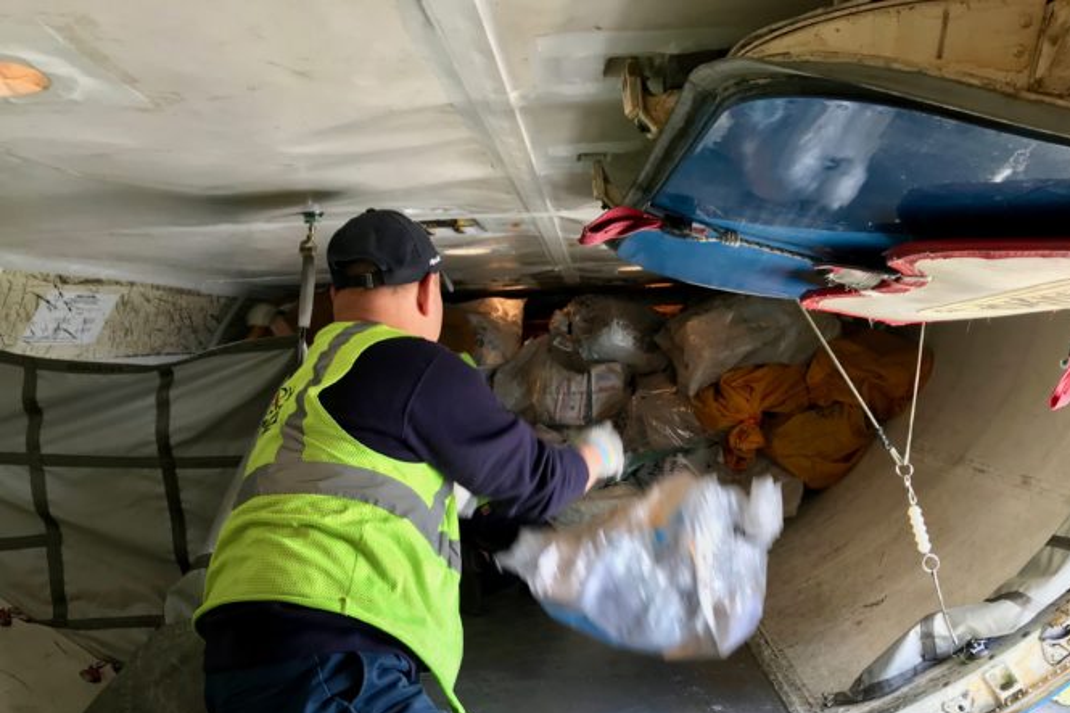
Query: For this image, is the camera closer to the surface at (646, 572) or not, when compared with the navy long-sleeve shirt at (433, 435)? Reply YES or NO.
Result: NO.
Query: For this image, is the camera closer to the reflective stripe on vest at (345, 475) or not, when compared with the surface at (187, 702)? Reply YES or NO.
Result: YES.
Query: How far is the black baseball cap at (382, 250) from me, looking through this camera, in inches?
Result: 75.3 inches.
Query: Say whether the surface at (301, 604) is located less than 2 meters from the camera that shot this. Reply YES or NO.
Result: YES.
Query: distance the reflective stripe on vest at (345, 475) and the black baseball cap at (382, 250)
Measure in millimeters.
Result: 457 millimeters.
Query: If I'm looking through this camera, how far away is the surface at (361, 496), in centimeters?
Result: 173.5 centimeters.
